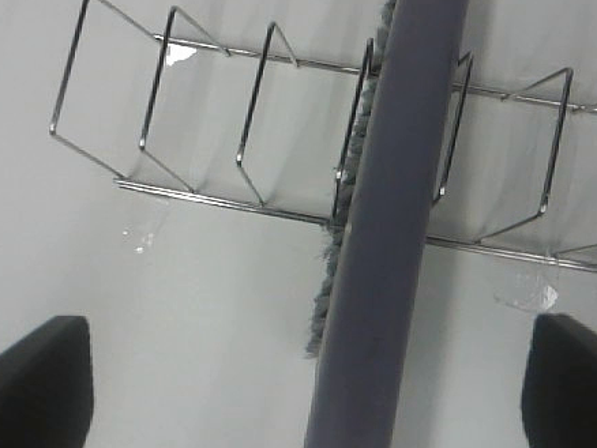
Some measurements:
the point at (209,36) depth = 14.5 inches
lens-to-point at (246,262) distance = 14.4 inches
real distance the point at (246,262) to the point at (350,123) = 3.7 inches
